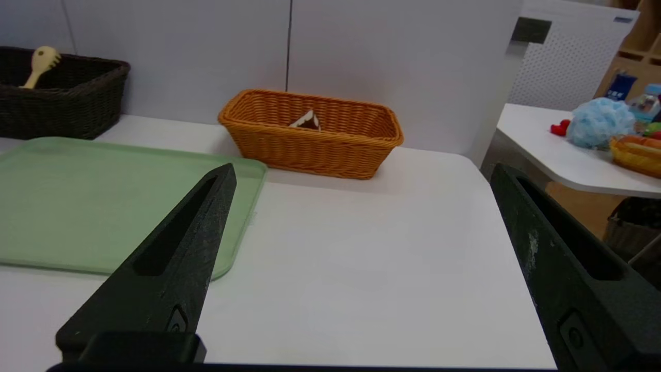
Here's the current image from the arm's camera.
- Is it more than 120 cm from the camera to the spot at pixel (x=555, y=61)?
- yes
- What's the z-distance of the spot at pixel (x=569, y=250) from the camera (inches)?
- 3.1 in
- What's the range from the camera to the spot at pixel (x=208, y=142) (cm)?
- 62.7 cm
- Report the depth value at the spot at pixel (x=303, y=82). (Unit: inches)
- 25.7 in
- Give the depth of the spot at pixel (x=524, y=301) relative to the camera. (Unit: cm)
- 37.3 cm
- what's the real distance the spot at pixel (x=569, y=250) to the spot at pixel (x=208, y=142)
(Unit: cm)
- 62.8 cm
